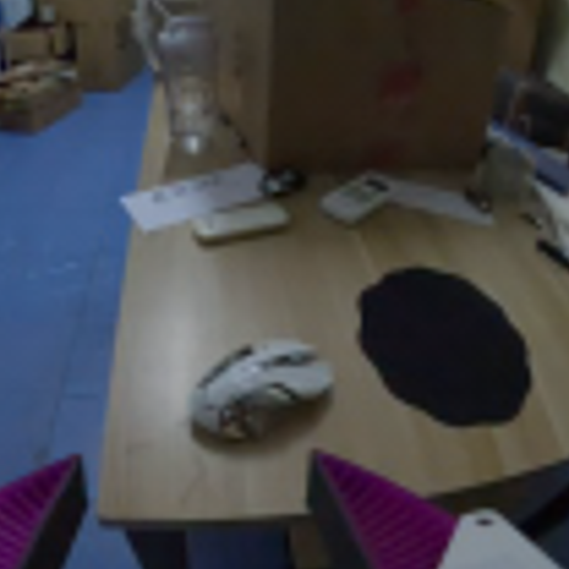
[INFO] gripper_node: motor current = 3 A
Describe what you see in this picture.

A wooden table holds a light-coloured computer mouse, a black rounded patch, some papers and small devices, a clear glass vessel and a big cardboard box, with a blue floor beside it.

What depth would a depth sensor at the camera report for the wooden table at (396,451)? (in inches) Format: JSON

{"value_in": 15.0}

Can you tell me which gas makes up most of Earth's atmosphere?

Nitrogen makes up most of Earth's atmosphere.

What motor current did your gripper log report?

The log reported a motor current of 3 A.

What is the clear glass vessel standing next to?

The big cardboard box.

distance from the point at (101,106) to the large cardboard box at (352,51)? (in inches) Format: JSON

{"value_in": 102.8}

How far is the wooden table at (396,451) located from the point at (30,413)? (in inches) Format: JSON

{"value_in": 42.7}

Which one is less deep in the scene, the grey-white mouse at (259,385) or the point at (90,112)? Format: JSON

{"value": "grey-white mouse at (259,385)"}

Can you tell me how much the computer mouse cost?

No, I can't tell its price.

